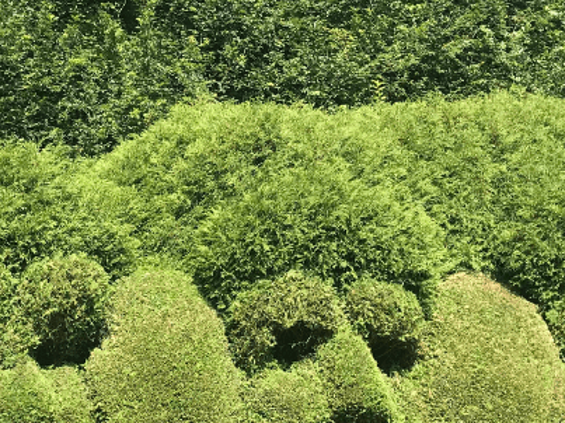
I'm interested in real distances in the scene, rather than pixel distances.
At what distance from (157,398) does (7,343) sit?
1557 mm

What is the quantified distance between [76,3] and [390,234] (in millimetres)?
10730

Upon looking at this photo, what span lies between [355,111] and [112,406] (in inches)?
237

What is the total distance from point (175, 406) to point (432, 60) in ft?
35.6

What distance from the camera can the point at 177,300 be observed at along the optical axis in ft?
33.7

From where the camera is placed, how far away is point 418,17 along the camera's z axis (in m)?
19.4

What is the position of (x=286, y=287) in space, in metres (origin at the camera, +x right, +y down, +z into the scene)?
(0.03, 0.77, 10.44)

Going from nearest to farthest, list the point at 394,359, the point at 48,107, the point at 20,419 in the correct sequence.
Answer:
the point at 20,419 < the point at 394,359 < the point at 48,107

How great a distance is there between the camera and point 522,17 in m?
20.3

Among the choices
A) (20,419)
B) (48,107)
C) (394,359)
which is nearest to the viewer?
(20,419)

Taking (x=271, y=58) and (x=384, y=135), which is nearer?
(x=384, y=135)

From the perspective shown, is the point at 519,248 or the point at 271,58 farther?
the point at 271,58

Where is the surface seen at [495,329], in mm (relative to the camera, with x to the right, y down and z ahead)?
(2151, 1219, 10970)

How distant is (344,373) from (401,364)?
1061mm

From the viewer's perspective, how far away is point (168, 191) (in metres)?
11.4

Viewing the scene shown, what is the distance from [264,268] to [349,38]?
29.2 ft

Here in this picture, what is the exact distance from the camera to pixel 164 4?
1964 centimetres

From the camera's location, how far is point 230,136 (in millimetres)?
11435

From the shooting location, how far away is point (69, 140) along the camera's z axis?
16862 mm

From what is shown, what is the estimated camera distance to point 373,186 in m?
11.4

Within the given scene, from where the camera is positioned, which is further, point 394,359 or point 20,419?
point 394,359

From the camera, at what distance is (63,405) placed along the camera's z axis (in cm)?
960

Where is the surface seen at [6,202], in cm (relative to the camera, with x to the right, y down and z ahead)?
(-275, -10, 1001)
